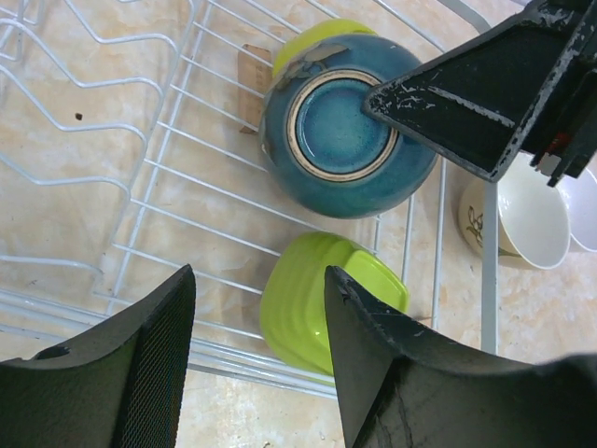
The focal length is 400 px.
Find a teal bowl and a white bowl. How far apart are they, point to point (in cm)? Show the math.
Teal bowl: at (348, 167), depth: about 22.3 cm
White bowl: at (587, 209), depth: about 48.4 cm
Difference in the image plane: about 34.8 cm
Depth difference = 48.4 - 22.3 = 26.1 cm
Distance = sqrt(difference in the image plane^2 + depth difference^2) = sqrt(34.8^2 + 26.1^2) = 43.5 cm
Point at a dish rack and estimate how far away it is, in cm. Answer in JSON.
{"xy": [62, 176], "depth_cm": 26.3}
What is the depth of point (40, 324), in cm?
23.9
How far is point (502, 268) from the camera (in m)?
0.45
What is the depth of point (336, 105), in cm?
22.2
